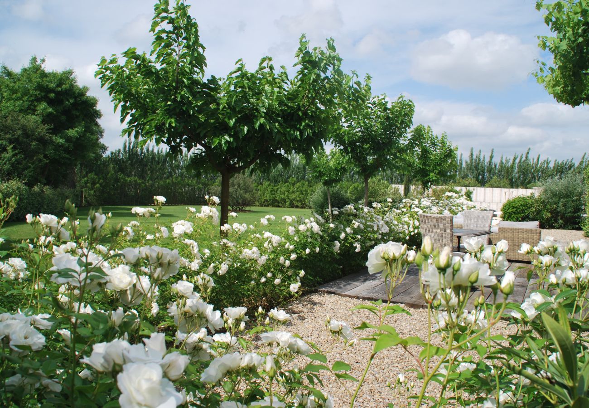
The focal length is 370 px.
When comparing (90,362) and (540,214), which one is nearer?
(90,362)

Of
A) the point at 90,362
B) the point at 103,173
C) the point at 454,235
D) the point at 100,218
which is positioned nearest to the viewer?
the point at 90,362

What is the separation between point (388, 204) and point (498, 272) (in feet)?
24.1

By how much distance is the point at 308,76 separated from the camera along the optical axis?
3.60 meters

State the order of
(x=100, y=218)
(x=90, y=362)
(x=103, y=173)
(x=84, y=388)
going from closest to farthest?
(x=90, y=362) → (x=84, y=388) → (x=100, y=218) → (x=103, y=173)

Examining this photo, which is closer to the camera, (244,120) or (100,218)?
(100,218)

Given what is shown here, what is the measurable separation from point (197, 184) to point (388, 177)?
14.6 metres

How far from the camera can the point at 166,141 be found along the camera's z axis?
3.66m

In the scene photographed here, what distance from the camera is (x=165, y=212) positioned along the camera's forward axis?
51.8ft

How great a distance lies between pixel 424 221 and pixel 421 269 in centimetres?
537

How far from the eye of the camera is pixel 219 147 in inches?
152

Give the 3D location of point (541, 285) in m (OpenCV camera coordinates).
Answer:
(1.17, 0.39, 1.74)

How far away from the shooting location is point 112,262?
251 cm

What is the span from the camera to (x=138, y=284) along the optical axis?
108 cm

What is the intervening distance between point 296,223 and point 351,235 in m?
0.81

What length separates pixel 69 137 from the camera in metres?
16.1

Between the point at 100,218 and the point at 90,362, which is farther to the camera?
the point at 100,218

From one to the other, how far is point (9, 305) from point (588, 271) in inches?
97.0

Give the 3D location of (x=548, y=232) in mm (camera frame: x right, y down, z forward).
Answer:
(7855, 876, 11391)

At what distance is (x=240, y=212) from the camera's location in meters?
17.4

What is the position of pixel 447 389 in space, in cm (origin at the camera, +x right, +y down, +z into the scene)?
(80, 96, 192)

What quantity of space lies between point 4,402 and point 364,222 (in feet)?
17.2

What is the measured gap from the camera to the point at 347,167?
419 inches
